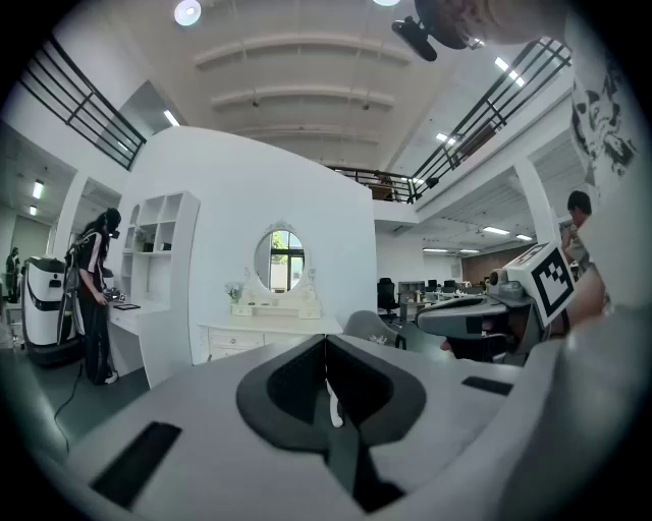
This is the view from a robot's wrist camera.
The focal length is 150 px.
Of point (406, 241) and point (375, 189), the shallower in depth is point (375, 189).
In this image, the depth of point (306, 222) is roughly 4.7 ft.
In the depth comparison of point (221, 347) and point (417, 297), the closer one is point (221, 347).
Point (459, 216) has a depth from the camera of 10.1 ft.
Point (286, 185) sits 4.8 ft from the camera.
